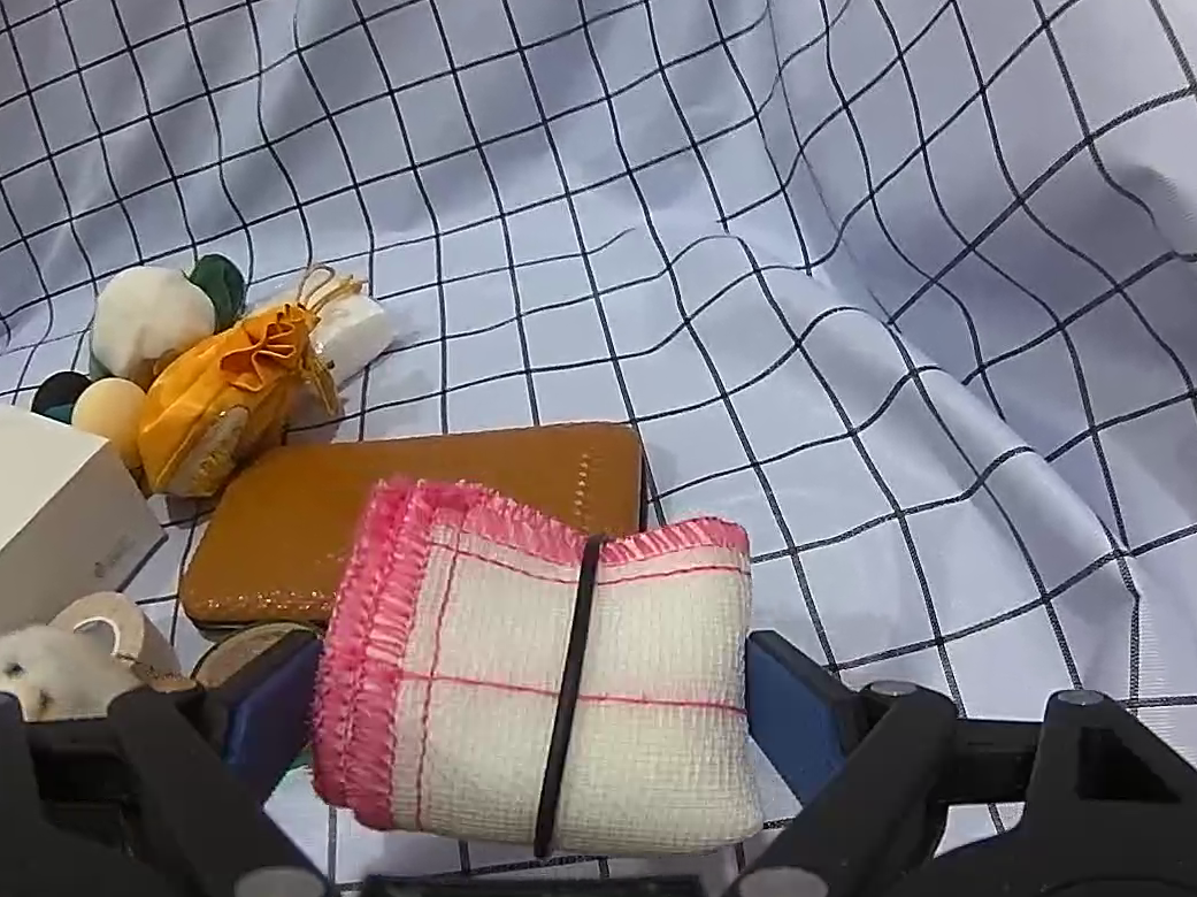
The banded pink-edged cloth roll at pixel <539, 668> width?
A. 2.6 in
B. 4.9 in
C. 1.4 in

A.

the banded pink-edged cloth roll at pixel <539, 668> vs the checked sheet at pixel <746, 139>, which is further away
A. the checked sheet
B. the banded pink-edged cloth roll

A.

